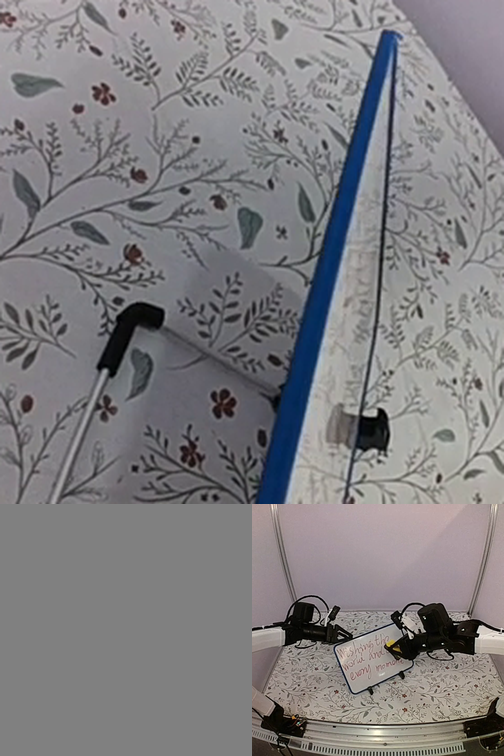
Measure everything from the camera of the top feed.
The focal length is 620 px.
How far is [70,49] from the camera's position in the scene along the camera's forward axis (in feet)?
1.221

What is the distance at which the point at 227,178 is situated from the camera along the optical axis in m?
0.402

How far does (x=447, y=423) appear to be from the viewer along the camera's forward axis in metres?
0.422

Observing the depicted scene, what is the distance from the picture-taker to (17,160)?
31.6 cm

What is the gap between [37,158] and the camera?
0.324 meters

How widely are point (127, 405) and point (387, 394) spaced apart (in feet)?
0.615

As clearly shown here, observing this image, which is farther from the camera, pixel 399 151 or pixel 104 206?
pixel 399 151

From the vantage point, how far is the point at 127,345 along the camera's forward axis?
304 millimetres

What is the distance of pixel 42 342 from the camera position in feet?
0.918

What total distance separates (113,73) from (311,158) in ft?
0.540

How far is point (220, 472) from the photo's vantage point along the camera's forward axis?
30.1 cm

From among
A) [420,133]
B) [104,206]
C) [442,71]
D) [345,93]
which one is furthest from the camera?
[442,71]

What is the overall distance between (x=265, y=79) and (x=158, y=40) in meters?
0.097

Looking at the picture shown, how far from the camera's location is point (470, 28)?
730mm

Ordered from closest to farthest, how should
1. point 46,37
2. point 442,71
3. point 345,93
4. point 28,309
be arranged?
point 28,309, point 46,37, point 345,93, point 442,71

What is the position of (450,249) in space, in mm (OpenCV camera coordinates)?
(177, -4, 532)

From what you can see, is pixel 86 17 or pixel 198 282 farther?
pixel 86 17

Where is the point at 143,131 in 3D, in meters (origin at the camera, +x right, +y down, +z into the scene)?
(-0.068, -0.075, 0.378)

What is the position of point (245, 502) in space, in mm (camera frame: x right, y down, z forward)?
(-6, 128, 300)

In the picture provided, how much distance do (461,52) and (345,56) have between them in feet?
0.852

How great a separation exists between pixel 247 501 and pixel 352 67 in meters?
0.422

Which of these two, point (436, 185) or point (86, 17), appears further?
point (436, 185)

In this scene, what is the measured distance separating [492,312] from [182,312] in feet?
1.053
